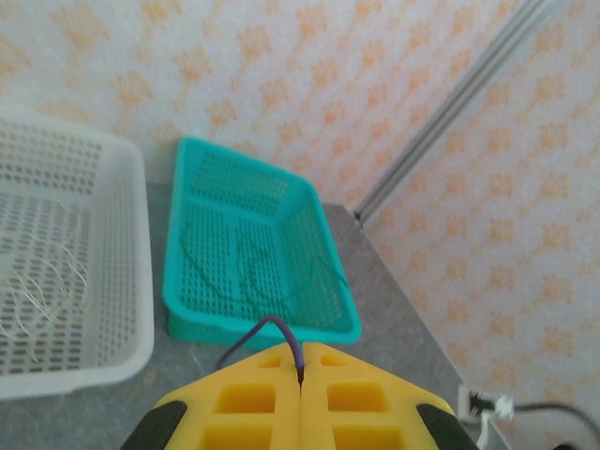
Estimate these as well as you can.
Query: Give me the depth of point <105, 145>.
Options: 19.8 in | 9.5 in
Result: 19.8 in
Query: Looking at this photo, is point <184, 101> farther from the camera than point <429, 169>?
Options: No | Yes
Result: No
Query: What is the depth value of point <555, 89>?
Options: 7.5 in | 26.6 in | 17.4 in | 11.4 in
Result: 26.6 in
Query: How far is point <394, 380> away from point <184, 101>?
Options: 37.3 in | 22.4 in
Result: 22.4 in
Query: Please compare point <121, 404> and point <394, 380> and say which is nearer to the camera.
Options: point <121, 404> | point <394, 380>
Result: point <394, 380>
